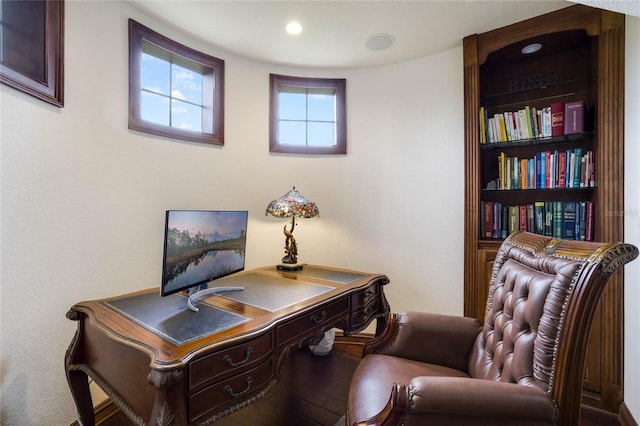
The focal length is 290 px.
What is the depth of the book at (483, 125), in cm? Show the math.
Opposite edges: (482, 107), (483, 144)
Physical size ~ 28.1 cm
Apparent size = sqrt((483 - 482)**2 + (144 - 107)**2) = 37 px
Distance = focal length * physical size / apparent size = 290 * 28.1 / 37 = 220.2 cm
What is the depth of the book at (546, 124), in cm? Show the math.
Opposite edges: (546, 107), (547, 137)
Physical size ~ 21.1 cm
Apparent size = sqrt((547 - 546)**2 + (137 - 107)**2) = 30 px
Distance = focal length * physical size / apparent size = 290 * 21.1 / 30 = 204.0 cm
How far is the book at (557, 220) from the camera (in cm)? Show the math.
Opposite edges: (558, 201), (557, 238)
Physical size ~ 25.7 cm
Apparent size = sqrt((558 - 557)**2 + (238 - 201)**2) = 37 px
Distance = focal length * physical size / apparent size = 290 * 25.7 / 37 = 201.4 cm
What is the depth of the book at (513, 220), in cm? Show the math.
Opposite edges: (513, 206), (513, 233)
Physical size ~ 20.8 cm
Apparent size = 233 - 206 = 27 px
Distance = focal length * physical size / apparent size = 290 * 20.8 / 27 = 223.4 cm
